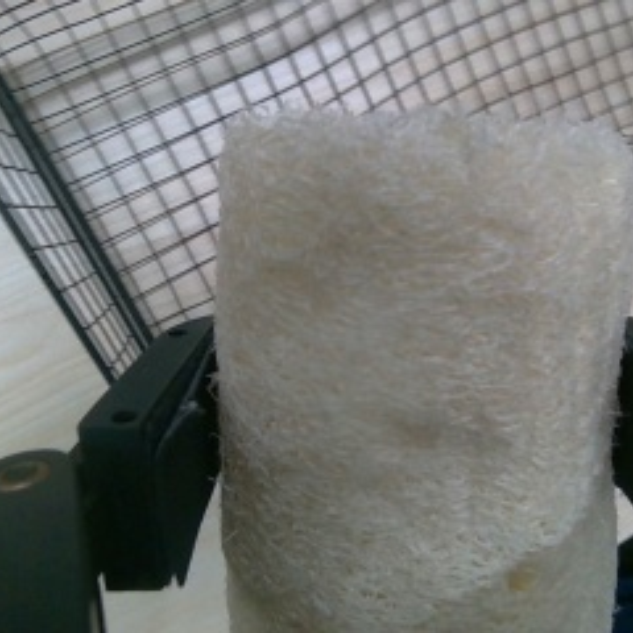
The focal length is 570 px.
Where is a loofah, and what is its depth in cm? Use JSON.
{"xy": [423, 370], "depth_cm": 7.1}
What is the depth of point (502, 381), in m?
0.071
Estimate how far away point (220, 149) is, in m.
0.242
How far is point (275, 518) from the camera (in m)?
0.078
